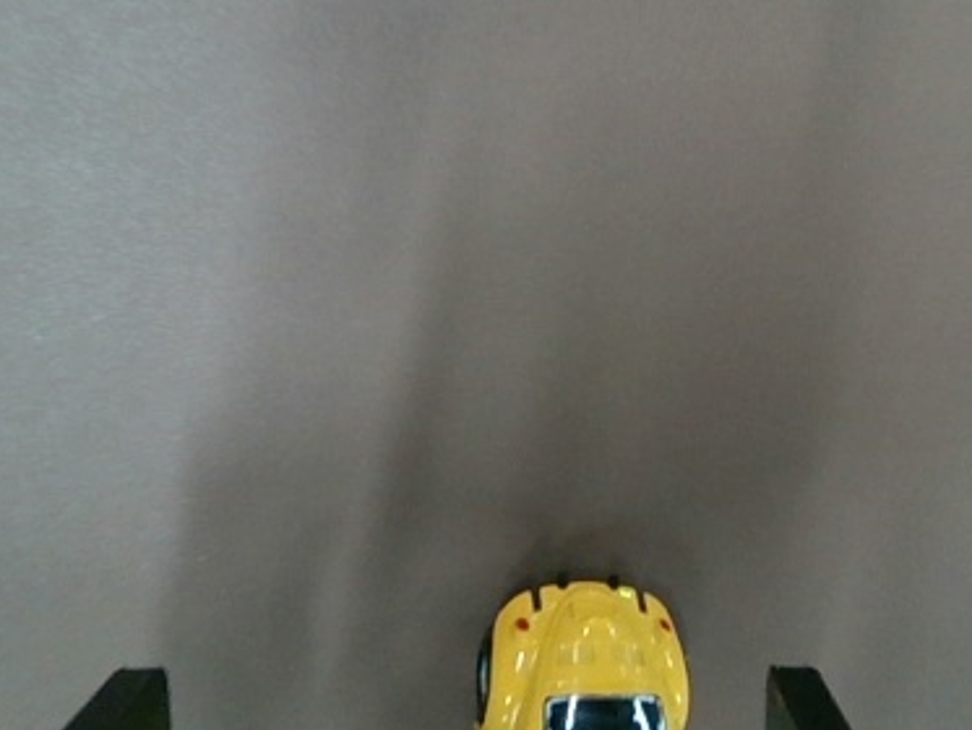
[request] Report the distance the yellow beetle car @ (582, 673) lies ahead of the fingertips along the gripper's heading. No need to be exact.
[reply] Approx. 4 centimeters.
